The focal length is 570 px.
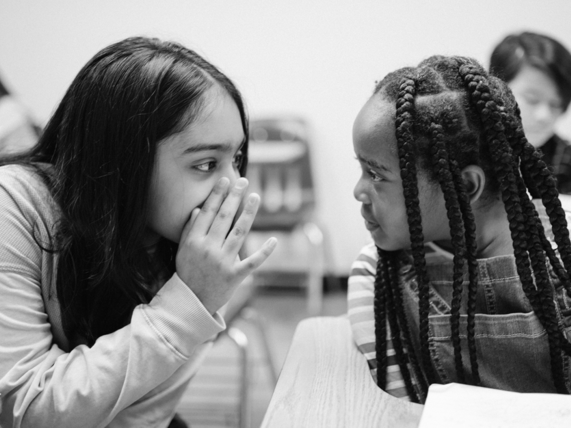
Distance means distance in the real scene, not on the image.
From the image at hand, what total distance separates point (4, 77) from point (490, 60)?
117 inches

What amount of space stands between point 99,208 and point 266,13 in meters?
2.56

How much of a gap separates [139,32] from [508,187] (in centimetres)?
307

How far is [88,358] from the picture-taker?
32.0 inches

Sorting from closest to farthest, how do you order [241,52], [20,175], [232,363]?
[20,175] → [232,363] → [241,52]

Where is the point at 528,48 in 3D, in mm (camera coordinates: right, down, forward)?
(830, -566, 1893)

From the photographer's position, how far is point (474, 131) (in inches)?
30.3

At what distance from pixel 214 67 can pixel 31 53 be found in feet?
10.1

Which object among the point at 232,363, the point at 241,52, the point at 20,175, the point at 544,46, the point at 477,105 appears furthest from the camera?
the point at 241,52

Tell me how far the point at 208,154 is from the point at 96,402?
386 millimetres

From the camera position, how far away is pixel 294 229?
2729 millimetres

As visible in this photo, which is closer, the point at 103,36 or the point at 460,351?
the point at 460,351

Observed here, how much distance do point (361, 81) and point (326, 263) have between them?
40.9 inches

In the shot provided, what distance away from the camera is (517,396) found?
0.60m

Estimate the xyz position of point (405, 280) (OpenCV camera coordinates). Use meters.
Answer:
(0.19, 0.10, 0.88)

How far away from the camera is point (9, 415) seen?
0.80m

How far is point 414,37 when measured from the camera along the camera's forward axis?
2.96 m

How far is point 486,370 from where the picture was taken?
795 millimetres

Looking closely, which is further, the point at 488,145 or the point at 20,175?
the point at 20,175

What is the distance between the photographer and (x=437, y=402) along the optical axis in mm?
598

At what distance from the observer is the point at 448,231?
0.84 meters

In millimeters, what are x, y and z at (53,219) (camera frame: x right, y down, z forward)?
(-359, 8, 901)
